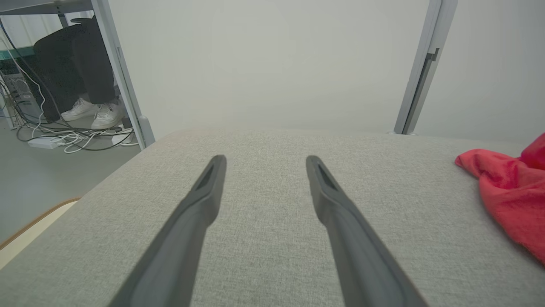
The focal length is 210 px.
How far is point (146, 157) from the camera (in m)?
0.37
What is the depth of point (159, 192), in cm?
28.0
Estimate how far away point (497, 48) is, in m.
0.53
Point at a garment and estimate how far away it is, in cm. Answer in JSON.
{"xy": [74, 67], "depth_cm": 122.0}
